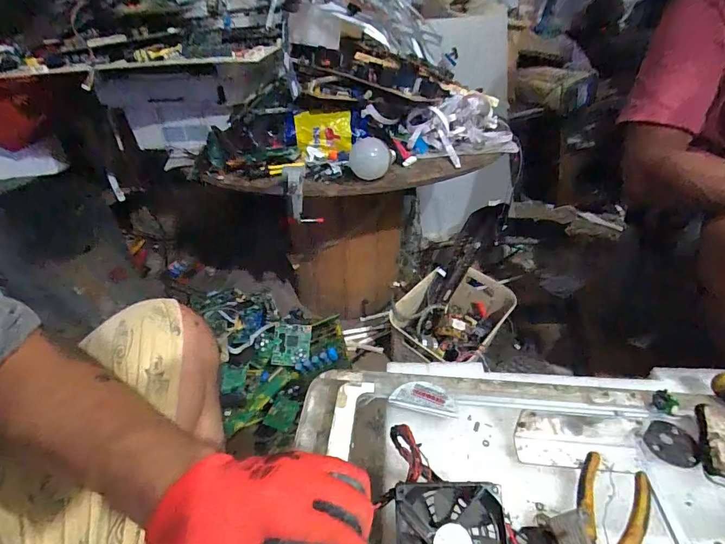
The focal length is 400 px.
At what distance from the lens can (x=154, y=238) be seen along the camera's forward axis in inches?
52.72

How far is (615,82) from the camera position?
5.251 feet

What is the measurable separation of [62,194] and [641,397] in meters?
1.247

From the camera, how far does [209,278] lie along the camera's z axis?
135.7 centimetres

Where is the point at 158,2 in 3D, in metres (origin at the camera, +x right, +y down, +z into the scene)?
(-0.343, -0.452, 0.678)

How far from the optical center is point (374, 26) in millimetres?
805

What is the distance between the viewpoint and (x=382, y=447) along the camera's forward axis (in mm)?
466

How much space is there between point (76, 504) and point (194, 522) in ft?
0.547

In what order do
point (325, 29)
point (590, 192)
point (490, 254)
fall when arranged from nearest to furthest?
point (325, 29) → point (490, 254) → point (590, 192)

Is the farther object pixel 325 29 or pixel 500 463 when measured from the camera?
pixel 325 29

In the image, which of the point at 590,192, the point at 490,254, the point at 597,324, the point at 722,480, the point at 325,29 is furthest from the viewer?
the point at 590,192

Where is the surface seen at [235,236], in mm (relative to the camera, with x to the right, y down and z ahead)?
(-406, -112, 1295)

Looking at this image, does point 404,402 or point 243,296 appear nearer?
point 404,402

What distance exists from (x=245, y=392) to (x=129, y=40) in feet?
2.186

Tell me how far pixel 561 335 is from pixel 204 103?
0.985m

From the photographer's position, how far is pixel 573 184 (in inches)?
67.16

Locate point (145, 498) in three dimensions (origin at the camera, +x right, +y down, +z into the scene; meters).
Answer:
(-0.140, 0.146, 0.260)

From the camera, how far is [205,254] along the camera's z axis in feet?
4.403

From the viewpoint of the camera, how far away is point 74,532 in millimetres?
317

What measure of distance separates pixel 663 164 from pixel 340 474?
2.423 feet

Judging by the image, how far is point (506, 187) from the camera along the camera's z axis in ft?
4.602

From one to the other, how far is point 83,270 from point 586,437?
116.5cm

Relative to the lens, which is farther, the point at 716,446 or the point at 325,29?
the point at 325,29
